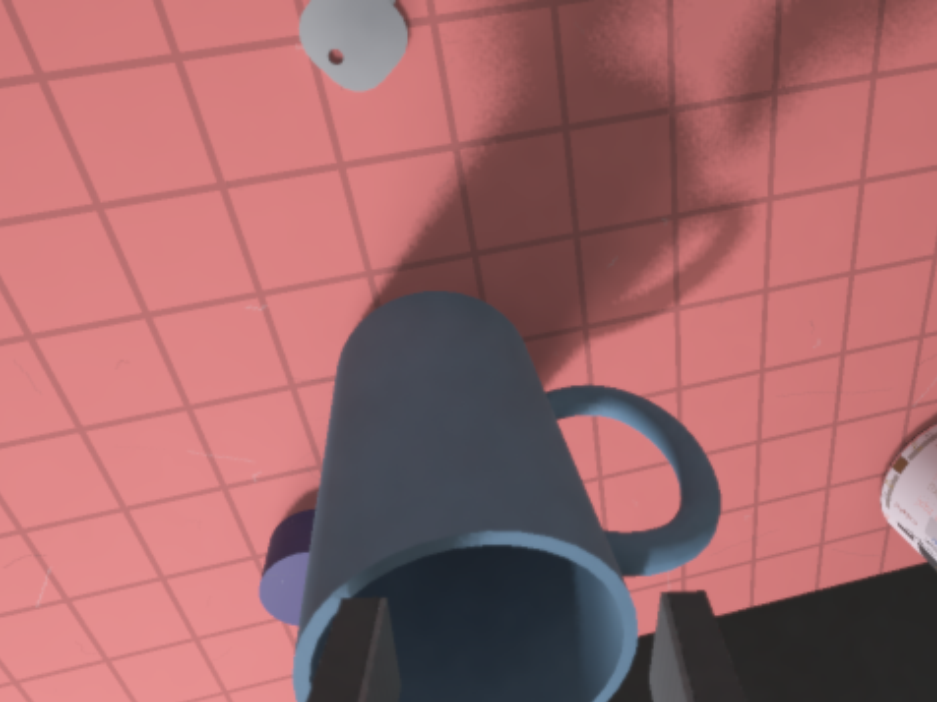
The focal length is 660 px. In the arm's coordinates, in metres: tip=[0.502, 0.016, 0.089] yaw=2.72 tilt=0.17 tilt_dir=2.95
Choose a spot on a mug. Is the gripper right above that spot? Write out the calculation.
Mug: at (473, 476)
Where the gripper would land: (460, 349)
Gap right in the image: about -0.005 m
Gap up in the image: about 0.019 m (as if seen from straight overhead; perspective puts the point's pixel below the landing spot)
Image right, in the arm's axes = (cos(yaw), sin(yaw)) = (cos(2.72), sin(2.72)) = (-0.912, 0.409)
Image up, in the arm's axes = (-sin(yaw), cos(yaw)) = (-0.409, -0.912)
Move = gap right * image right + gap up * image up = -0.005 * (-0.912, 0.409) + 0.019 * (-0.409, -0.912) = (-0.003, -0.019) m
New position = tip + move = (0.502, 0.016) + (-0.003, -0.019) = (0.499, -0.003) m
Length of the move = sqrt((-0.003)^2 + (-0.019)^2) = 0.019 m
Lined up (within 0.02 m)? 0.019 < 0.02, so yes
